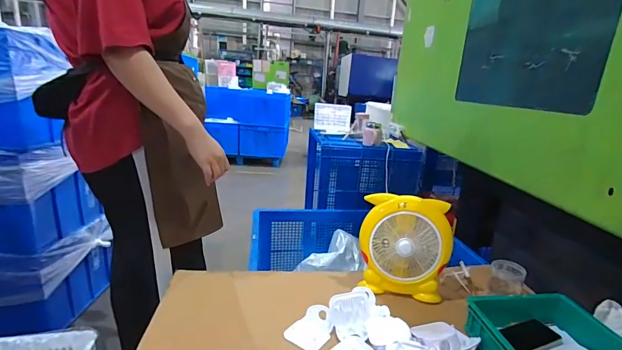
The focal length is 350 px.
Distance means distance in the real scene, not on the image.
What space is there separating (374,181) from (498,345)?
1029mm

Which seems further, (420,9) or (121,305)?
(420,9)

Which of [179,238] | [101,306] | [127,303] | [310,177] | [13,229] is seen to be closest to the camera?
[179,238]

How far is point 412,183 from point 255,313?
1054 mm

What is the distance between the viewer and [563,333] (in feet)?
2.359

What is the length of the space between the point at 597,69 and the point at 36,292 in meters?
1.856

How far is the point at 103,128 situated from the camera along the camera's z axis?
0.849 m

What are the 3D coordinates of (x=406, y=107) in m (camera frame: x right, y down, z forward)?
(0.514, -0.356, 1.830)

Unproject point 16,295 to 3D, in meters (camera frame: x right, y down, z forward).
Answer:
(-1.085, 0.451, 1.356)

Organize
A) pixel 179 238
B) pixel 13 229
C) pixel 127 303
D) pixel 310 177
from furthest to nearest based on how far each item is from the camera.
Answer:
1. pixel 310 177
2. pixel 13 229
3. pixel 127 303
4. pixel 179 238

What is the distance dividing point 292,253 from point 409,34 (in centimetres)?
120.3

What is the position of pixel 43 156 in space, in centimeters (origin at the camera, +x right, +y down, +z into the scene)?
(-90.5, -5.9, 126.4)

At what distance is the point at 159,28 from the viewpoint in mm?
891

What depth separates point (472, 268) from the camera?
94.0cm

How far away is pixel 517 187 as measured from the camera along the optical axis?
88.9 cm

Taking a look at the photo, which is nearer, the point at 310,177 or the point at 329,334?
the point at 329,334

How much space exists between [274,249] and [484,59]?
109.0 centimetres

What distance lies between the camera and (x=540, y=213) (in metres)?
1.013

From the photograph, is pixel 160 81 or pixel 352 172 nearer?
pixel 160 81

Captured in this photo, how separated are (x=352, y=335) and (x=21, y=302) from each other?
1310mm

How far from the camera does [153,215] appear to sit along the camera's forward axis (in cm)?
91.3

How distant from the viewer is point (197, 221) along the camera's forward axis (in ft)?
3.276

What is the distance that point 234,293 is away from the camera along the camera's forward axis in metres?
0.866
